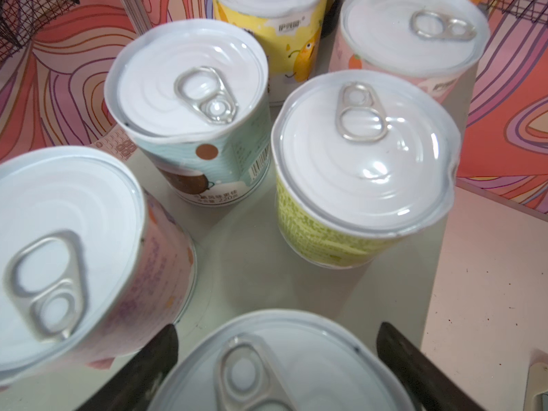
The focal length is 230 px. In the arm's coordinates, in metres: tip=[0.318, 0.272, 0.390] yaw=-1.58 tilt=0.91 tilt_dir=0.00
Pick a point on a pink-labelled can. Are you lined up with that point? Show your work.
Pink-labelled can: pixel (420, 40)
Spot straight below the gripper: (271, 336)
Gap right in the image ≈ 0.078 m
Gap up in the image ≈ 0.127 m
Image right, in the arm's axes = (cos(yaw), sin(yaw)) = (cos(-1.58), sin(-1.58)) = (-0.009, -1.000)
Image up, in the arm's axes = (-sin(yaw), cos(yaw)) = (1.000, -0.009)
Move = gap right × image right + gap up × image up = 0.078 × (-0.009, -1.000) + 0.127 × (1.000, -0.009) = (0.126, -0.079) m
Target = tip + move = (0.318, 0.272) + (0.126, -0.079) = (0.444, 0.193) m
Length of the move = √(0.126² + (-0.079)²) = 0.149 m
Lined up (within 0.02 m)? 0.149 ≥ 0.02, so no
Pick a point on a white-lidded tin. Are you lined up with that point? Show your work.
White-lidded tin: pixel (185, 84)
Spot straight below the gripper: (271, 336)
Gap right in the image ≈ -0.039 m
Gap up in the image ≈ 0.098 m
Image right, in the arm's axes = (cos(yaw), sin(yaw)) = (cos(-1.58), sin(-1.58)) = (-0.009, -1.000)
Image up, in the arm's axes = (-sin(yaw), cos(yaw)) = (1.000, -0.009)
Move = gap right × image right + gap up × image up = -0.039 × (-0.009, -1.000) + 0.098 × (1.000, -0.009) = (0.098, 0.038) m
Target = tip + move = (0.318, 0.272) + (0.098, 0.038) = (0.416, 0.310) m
Length of the move = √(0.098² + 0.038²) = 0.105 m
Lined up (within 0.02 m)? 0.105 ≥ 0.02, so no
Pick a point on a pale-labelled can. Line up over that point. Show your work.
Pale-labelled can: pixel (365, 140)
Spot straight below the gripper: (271, 336)
Gap right in the image ≈ 0.039 m
Gap up in the image ≈ 0.067 m
Image right, in the arm's axes = (cos(yaw), sin(yaw)) = (cos(-1.58), sin(-1.58)) = (-0.009, -1.000)
Image up, in the arm's axes = (-sin(yaw), cos(yaw)) = (1.000, -0.009)
Move = gap right × image right + gap up × image up = 0.039 × (-0.009, -1.000) + 0.067 × (1.000, -0.009) = (0.067, -0.040) m
Target = tip + move = (0.318, 0.272) + (0.067, -0.040) = (0.385, 0.232) m
Length of the move = √(0.067² + (-0.040)²) = 0.078 m
Lined up to begin with (within 0.02 m)? 0.078 ≥ 0.02, so no
